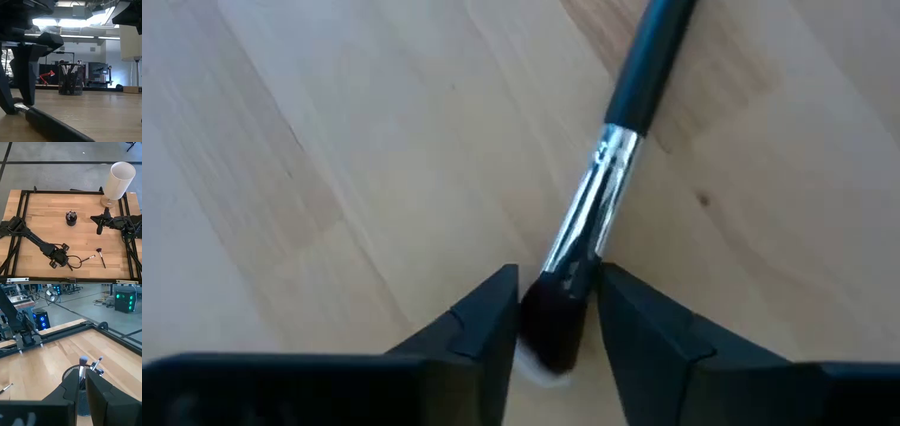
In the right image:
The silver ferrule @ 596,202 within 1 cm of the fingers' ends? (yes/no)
No.
